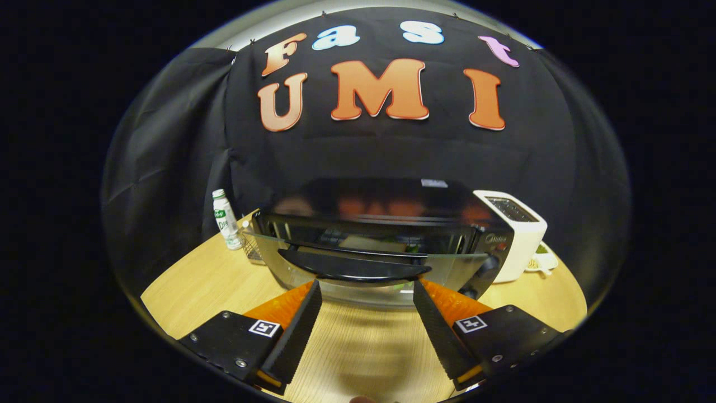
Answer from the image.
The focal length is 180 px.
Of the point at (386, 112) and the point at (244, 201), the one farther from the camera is the point at (244, 201).
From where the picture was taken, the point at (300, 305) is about 10 centimetres away.
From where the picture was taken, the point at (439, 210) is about 21 centimetres away.
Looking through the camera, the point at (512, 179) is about 50 centimetres away.
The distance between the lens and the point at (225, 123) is 64 centimetres.
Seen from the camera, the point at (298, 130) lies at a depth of 63 centimetres.
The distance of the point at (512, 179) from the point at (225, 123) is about 133 centimetres.
